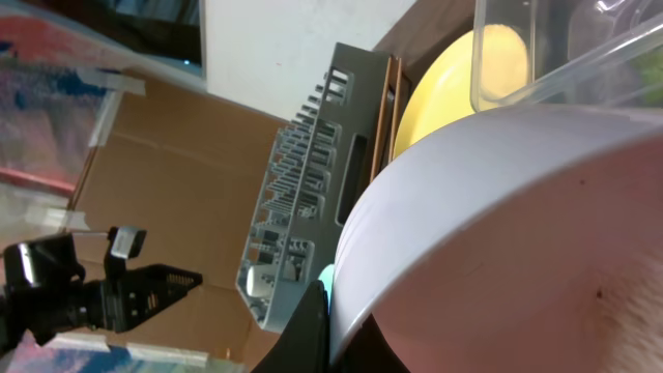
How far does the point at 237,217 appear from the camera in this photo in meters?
1.114

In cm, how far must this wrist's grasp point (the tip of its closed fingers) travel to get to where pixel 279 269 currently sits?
39.5

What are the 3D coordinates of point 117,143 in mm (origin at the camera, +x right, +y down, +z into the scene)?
(-645, -127, 1021)

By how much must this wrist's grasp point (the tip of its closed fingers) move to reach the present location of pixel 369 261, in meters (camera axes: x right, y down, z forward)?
(0.009, -0.018, -0.019)

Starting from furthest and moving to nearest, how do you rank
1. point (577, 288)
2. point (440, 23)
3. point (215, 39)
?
1. point (215, 39)
2. point (440, 23)
3. point (577, 288)

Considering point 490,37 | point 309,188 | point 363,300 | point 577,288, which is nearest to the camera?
point 363,300

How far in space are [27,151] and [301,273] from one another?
96.3 centimetres

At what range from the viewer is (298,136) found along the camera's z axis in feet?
2.763

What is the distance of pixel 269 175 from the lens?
0.976 m

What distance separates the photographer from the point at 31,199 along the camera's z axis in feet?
3.072

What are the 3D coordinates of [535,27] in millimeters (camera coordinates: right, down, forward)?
(117, -89, 188)

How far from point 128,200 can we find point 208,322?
0.450 meters

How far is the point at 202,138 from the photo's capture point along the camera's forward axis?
1107 millimetres

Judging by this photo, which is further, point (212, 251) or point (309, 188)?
point (212, 251)

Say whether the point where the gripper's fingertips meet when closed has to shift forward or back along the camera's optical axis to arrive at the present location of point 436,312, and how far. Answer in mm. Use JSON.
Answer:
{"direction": "forward", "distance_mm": 43}

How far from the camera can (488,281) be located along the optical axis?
5.39 inches

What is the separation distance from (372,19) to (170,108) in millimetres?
755

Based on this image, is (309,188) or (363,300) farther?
(309,188)

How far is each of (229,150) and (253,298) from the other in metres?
0.611

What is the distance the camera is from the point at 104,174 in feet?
3.278

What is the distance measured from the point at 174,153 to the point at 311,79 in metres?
0.515

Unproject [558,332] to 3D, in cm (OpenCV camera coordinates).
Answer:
(9.5, 6.1, 13.7)

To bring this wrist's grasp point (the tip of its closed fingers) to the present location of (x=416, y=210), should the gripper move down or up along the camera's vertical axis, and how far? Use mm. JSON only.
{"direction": "up", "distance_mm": 29}

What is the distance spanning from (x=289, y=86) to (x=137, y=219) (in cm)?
61.0

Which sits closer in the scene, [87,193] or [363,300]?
[363,300]

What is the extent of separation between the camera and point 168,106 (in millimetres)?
1083

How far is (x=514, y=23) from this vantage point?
0.185m
